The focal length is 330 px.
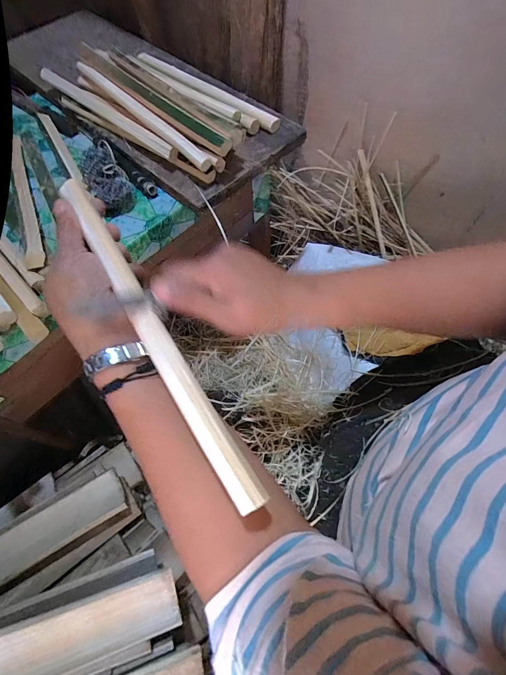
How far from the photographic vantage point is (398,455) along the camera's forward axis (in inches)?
10.58

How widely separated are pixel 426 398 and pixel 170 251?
38.5cm

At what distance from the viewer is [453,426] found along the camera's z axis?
9.08 inches

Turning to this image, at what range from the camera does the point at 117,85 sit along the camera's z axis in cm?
47.2

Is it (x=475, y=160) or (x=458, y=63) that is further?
(x=475, y=160)

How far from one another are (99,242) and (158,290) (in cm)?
6.8

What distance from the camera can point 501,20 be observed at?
49.6 centimetres

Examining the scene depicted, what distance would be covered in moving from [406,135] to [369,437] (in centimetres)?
60.8

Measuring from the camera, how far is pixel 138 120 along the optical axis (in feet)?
1.506

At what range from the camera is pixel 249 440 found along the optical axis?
45.9 cm

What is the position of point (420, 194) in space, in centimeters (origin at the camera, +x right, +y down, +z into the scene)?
(36.7, -31.2, 72.5)

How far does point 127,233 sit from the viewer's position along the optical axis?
1.401ft

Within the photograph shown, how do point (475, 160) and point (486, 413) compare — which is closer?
point (486, 413)

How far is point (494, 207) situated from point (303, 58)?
0.494 meters

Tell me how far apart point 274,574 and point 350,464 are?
0.175 metres

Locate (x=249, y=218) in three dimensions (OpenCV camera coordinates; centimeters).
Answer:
(-0.6, -20.8, 58.2)

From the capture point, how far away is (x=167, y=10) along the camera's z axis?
65.0 cm

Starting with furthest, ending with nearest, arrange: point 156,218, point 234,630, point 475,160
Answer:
point 475,160 → point 156,218 → point 234,630

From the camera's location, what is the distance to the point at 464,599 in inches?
5.50

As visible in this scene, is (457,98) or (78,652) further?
(457,98)

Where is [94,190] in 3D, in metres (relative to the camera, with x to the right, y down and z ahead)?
(-0.207, -0.192, 0.434)

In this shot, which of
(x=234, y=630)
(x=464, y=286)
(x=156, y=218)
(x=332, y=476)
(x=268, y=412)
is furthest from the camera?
(x=268, y=412)

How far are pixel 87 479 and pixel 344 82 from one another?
32.99 inches
